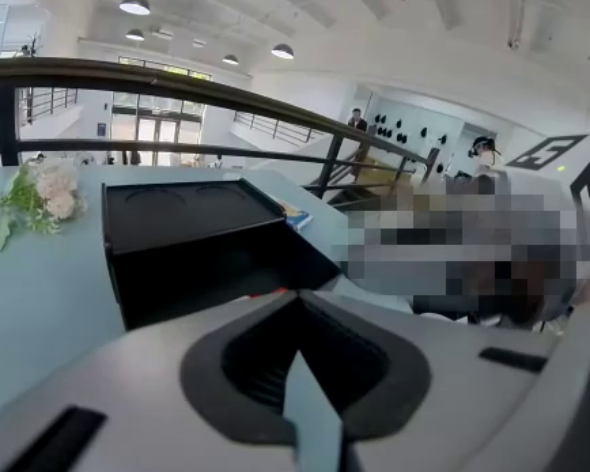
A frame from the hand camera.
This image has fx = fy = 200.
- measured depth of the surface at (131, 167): 0.43 m
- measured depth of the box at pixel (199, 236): 0.23 m
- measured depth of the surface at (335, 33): 3.43 m
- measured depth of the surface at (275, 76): 4.92 m
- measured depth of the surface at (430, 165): 3.06 m
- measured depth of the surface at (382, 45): 2.98 m
